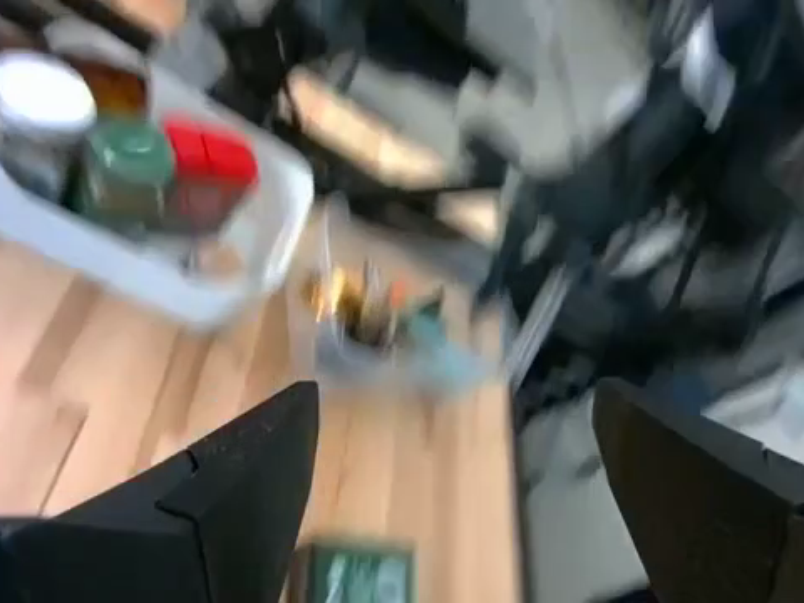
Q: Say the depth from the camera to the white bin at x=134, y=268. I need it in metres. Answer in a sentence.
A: The depth of the white bin at x=134, y=268 is 0.346 m.
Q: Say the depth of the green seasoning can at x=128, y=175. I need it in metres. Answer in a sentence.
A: The depth of the green seasoning can at x=128, y=175 is 0.302 m.
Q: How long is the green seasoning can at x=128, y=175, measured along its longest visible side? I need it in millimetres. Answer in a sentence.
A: The object referred to as the green seasoning can at x=128, y=175 is roughly 66 mm long.
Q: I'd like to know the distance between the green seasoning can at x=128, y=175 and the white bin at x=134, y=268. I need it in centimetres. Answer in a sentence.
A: The straight-line distance between the green seasoning can at x=128, y=175 and the white bin at x=134, y=268 is 6.9 cm.
